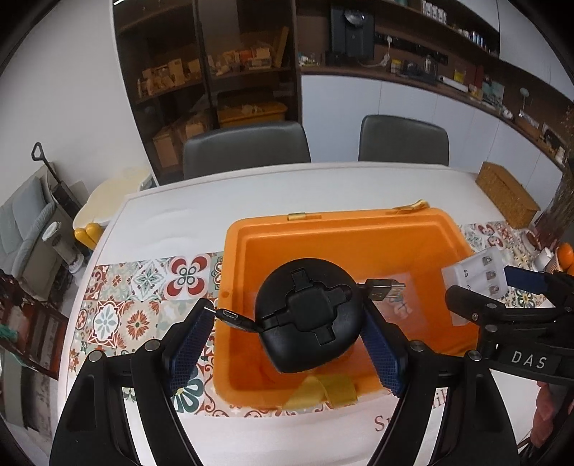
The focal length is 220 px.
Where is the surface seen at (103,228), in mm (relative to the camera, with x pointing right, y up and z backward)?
(-1037, 86, -945)

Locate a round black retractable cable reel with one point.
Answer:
(309,315)

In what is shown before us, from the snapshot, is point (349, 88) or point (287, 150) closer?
point (287, 150)

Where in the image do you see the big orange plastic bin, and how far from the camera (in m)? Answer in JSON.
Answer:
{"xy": [344, 229], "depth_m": 0.254}

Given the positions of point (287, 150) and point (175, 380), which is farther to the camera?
point (287, 150)

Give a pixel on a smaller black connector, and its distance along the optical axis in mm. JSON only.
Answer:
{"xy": [230, 317], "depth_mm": 95}

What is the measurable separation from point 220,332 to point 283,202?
378 millimetres

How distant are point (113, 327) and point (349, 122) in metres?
1.17

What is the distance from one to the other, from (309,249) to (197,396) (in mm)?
263

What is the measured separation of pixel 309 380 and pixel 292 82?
1.13 m

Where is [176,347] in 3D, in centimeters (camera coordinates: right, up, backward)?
(-4.1, -4.0, -7.0)

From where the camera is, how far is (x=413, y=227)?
255 millimetres

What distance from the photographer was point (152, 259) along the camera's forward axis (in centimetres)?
41.0

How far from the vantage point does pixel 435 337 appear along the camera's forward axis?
25.2 cm

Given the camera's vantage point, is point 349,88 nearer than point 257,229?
No

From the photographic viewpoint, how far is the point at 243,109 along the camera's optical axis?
1.06m

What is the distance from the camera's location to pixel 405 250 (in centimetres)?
29.0

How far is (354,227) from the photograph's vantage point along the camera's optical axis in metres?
0.25

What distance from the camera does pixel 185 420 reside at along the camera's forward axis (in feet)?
0.70

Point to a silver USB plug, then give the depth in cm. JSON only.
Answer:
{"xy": [386, 289], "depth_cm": 11.3}

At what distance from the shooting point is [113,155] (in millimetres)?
1167
